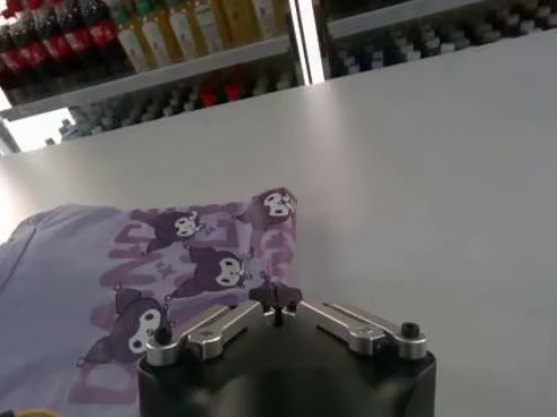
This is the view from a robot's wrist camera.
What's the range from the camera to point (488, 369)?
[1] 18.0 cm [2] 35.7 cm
1
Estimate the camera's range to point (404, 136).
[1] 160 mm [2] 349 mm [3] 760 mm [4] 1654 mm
2
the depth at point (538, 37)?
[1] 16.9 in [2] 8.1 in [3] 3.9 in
1
